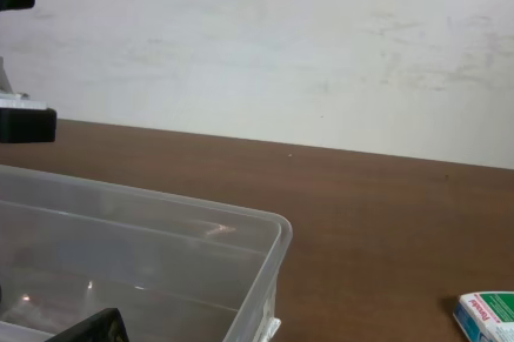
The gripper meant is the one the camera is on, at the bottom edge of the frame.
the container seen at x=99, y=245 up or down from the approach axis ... down
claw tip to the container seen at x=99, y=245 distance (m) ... 0.286
